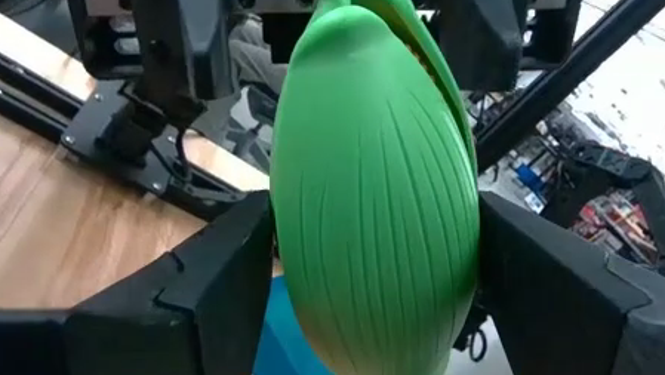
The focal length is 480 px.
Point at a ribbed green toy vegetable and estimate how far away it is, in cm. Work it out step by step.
Location: (372, 178)
Opposite edges: (271, 182), (474, 182)
Size in the image = 474 - 271 = 203 px
Real size ≈ 3.8 cm
Distance = focal length * real size / size in the image = 480 * 3.8 / 203 = 9.0 cm
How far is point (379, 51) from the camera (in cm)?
8.5
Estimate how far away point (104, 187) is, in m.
0.55
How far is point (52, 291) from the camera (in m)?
0.41
